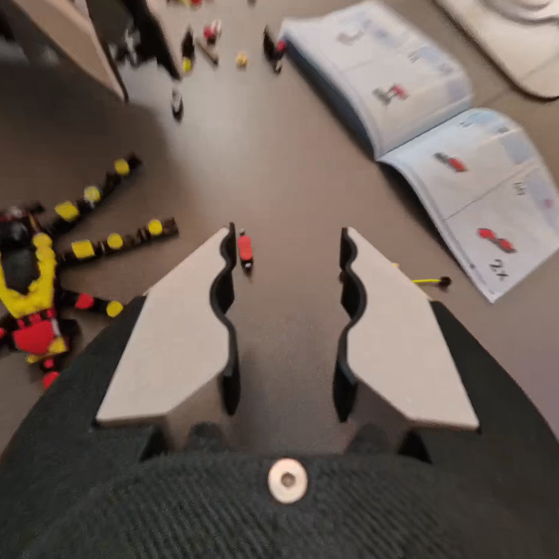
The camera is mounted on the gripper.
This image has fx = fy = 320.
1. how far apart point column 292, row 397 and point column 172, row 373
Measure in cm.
13.0
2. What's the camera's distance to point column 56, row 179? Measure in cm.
20.9
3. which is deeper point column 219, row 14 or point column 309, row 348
point column 219, row 14
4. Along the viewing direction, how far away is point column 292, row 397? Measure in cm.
19.0
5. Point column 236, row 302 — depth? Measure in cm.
20.0
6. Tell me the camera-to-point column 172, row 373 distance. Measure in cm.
7.3
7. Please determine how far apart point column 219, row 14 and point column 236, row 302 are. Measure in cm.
24.1
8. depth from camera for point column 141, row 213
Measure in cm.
20.9
